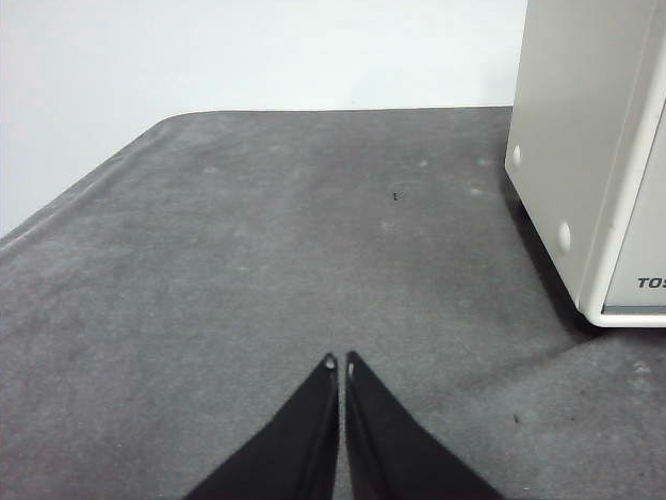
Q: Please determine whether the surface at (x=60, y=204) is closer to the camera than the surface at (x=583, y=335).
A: No
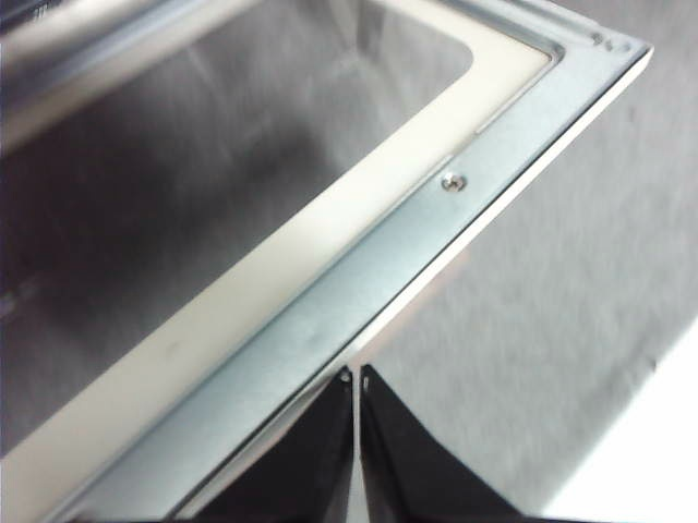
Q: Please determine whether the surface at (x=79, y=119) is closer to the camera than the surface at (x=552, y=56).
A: No
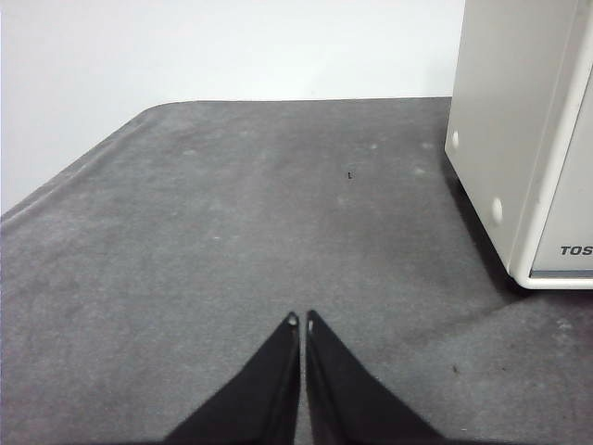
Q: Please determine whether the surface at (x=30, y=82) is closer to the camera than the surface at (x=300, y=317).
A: No
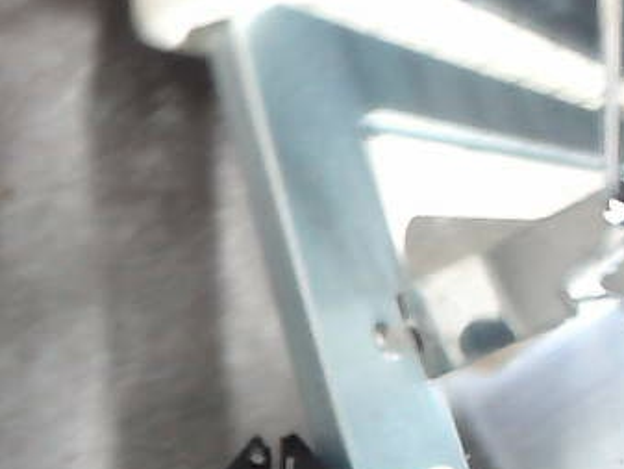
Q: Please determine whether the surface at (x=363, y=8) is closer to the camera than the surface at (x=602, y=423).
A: Yes
